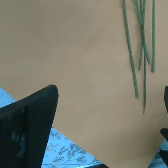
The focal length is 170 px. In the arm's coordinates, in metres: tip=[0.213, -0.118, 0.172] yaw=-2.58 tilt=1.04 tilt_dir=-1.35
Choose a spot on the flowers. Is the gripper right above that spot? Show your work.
Flowers: at (142, 36)
Going straight down, the gripper lands at: (64, 85)
Error right in the image ~ 0.159 m
Error up in the image ~ 0.101 m
Image right, in the arm's axes = (cos(yaw), sin(yaw)) = (cos(-2.58), sin(-2.58)) = (-0.846, -0.533)
Image up, in the arm's axes = (-sin(yaw), cos(yaw)) = (0.533, -0.846)
Move = error right * image right + error up * image up = 0.159 * (-0.846, -0.533) + 0.101 * (0.533, -0.846) = (-0.081, -0.170) m
New position = tip + move = (0.213, -0.118) + (-0.081, -0.170) = (0.132, -0.288) m
Distance to move = sqrt((-0.081)**2 + (-0.170)**2) = 0.188 m
Lined up (within 0.02 m)? 0.188 >= 0.02, so no
